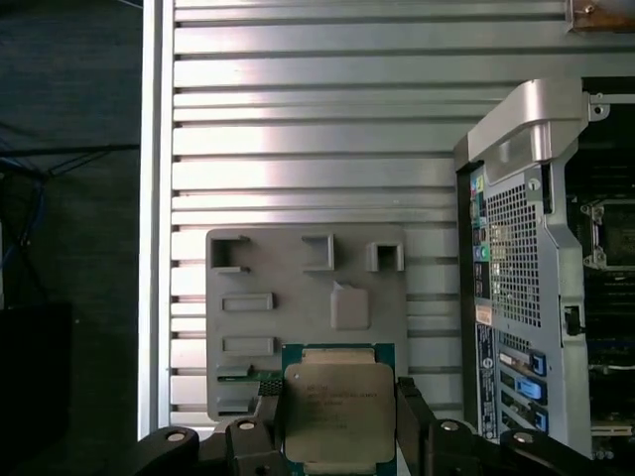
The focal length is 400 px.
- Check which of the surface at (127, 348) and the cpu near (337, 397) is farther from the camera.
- The surface at (127, 348) is the more distant one.
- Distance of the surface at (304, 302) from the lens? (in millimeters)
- 428 millimeters, roughly.
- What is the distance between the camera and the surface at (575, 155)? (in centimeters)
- It's roughly 41.5 centimeters from the lens.
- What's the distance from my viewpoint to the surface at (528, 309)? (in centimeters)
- Approximately 30.5 centimeters.
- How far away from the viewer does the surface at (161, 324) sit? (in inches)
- 17.2 inches, roughly.
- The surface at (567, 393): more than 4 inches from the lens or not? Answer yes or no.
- Yes
